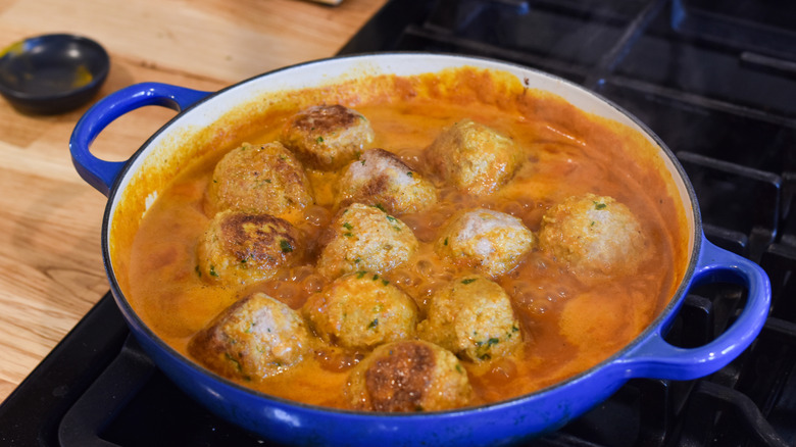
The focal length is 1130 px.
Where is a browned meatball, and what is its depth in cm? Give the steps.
Position in the image: (408, 379)
Endpoints: (348, 381), (466, 378)
Apparent span = sqrt((466 - 348)**2 + (381 - 378)**2) = 118 px
Physical span ~ 5.8 cm
Distance from the camera = focal length * physical span / apparent span = 1130 * 5.8 / 118 = 55.5 cm
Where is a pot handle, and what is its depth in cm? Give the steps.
Position in the image: (718, 348)
Endpoints: (653, 377), (761, 268)
Apparent span = sqrt((761 - 653)**2 + (377 - 268)**2) = 153 px
Physical span ~ 7.3 cm
Distance from the camera = focal length * physical span / apparent span = 1130 * 7.3 / 153 = 53.9 cm
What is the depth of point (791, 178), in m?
0.74
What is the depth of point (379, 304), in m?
0.59
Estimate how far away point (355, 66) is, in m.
0.78
